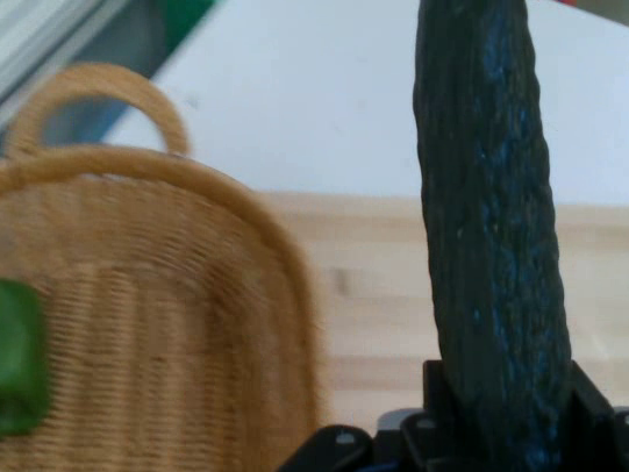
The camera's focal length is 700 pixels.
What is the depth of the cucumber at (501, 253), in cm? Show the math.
Physical size ≈ 2.8 cm
Edges: (429, 264), (557, 245)
Size in the image = √((557 − 429)² + (264 − 245)²) = 129 px
Distance = focal length × physical size / size in the image = 700 × 2.8 / 129 = 15.2 cm
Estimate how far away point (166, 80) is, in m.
0.575
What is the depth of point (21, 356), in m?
0.369
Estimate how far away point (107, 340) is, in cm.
44.4
